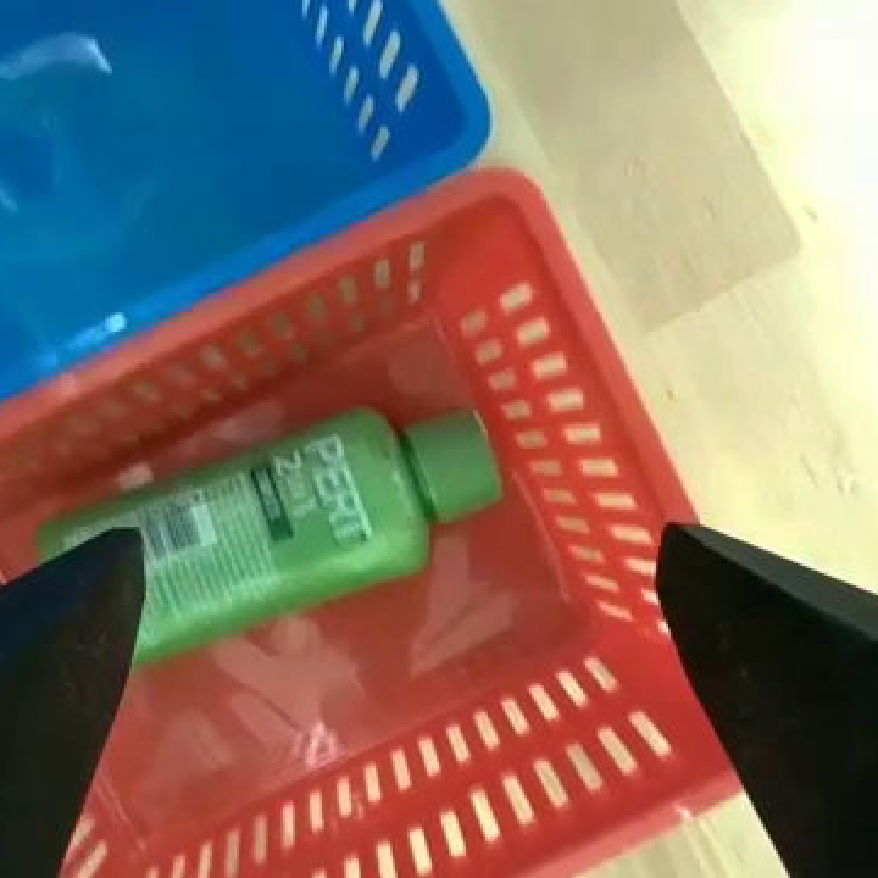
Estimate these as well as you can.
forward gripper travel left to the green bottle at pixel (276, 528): 5 cm
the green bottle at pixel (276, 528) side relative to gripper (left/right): left
